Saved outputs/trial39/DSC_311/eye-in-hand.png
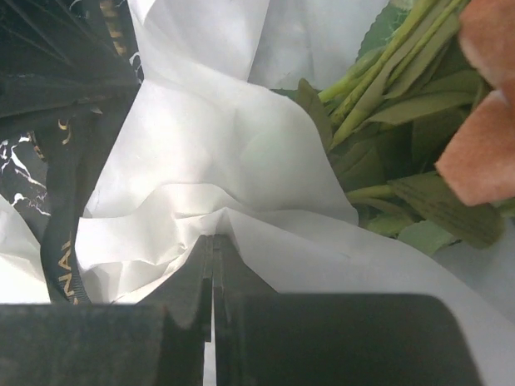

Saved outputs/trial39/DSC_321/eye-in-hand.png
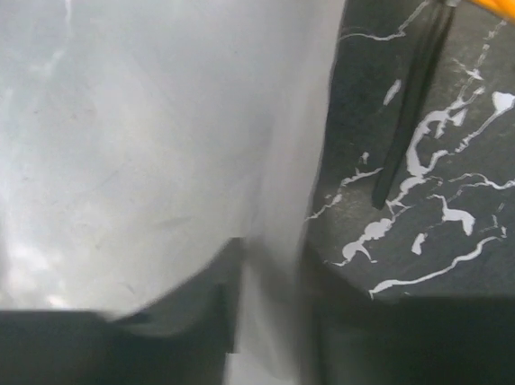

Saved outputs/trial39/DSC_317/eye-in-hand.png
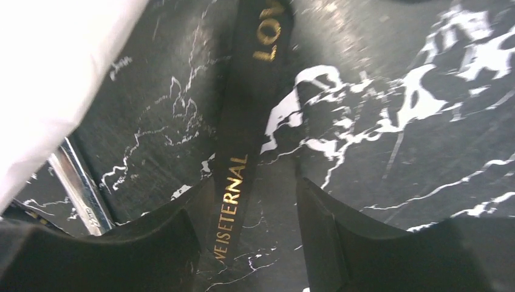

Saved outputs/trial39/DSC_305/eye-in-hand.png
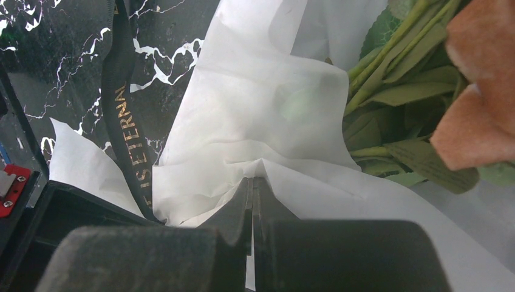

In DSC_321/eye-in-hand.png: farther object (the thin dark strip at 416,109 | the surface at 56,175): the surface at 56,175
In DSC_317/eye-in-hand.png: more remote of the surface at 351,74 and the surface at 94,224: the surface at 94,224
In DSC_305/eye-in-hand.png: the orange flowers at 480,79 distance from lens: 0.06 metres
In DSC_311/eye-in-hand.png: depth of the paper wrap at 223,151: 0.12 metres
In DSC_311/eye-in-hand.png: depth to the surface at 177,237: 0.14 metres
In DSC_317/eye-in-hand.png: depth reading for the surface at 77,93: 0.08 metres
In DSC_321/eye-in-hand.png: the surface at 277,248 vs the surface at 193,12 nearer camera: the surface at 193,12
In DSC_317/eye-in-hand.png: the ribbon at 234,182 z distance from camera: 0.16 metres
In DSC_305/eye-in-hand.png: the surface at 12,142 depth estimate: 0.31 metres
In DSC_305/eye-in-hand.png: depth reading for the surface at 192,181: 0.14 metres
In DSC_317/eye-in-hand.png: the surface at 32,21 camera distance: 0.07 metres
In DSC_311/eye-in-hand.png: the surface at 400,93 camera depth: 0.11 metres
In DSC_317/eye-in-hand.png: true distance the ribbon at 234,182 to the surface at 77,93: 0.10 metres
